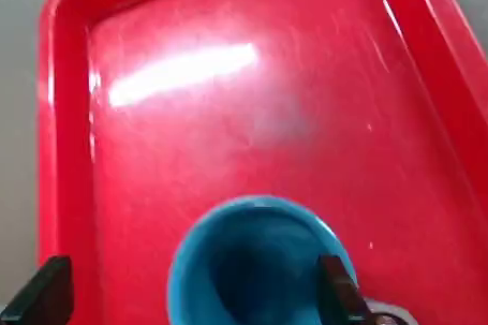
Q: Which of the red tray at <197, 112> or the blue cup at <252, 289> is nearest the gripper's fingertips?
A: the blue cup
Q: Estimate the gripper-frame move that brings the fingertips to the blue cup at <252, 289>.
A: right by 2.5 cm, down by 4.6 cm, forward by 6.0 cm
